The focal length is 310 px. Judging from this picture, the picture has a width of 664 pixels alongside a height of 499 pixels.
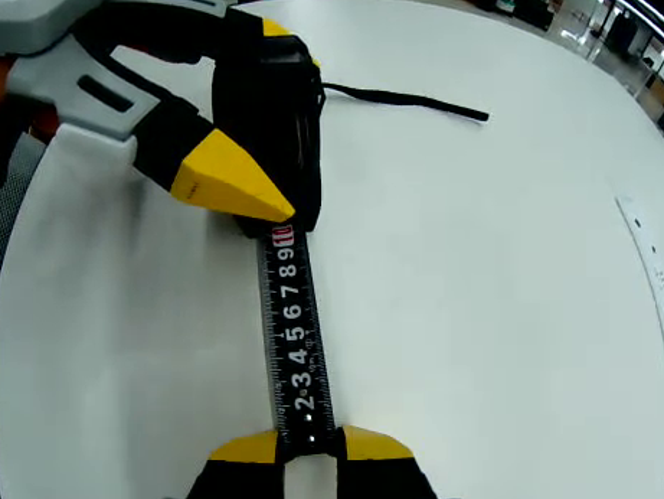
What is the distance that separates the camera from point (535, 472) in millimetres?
103

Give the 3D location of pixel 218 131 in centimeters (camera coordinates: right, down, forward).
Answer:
(-4.1, -4.4, 10.1)

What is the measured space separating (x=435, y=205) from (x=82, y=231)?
0.24 m

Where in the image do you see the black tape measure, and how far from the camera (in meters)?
(274, 95), 0.108 meters

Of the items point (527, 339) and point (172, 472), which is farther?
point (527, 339)

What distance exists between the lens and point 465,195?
0.18m

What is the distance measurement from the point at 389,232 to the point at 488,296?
0.215 ft

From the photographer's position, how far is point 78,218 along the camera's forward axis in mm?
168

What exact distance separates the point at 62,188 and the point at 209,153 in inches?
8.16

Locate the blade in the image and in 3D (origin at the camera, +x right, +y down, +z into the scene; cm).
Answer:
(293,328), at (-1.6, 3.3, 12.5)

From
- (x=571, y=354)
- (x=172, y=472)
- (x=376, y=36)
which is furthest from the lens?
(x=376, y=36)

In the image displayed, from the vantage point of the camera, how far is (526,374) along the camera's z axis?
0.13 meters

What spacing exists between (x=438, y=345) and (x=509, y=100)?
0.26 metres

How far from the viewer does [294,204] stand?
0.14 m

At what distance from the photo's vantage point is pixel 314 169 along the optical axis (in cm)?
13.3

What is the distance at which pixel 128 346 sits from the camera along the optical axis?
0.426ft

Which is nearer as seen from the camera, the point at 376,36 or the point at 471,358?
the point at 471,358

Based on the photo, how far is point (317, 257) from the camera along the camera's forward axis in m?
0.16

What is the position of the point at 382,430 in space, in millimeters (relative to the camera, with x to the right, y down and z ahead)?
(24, 80, 118)
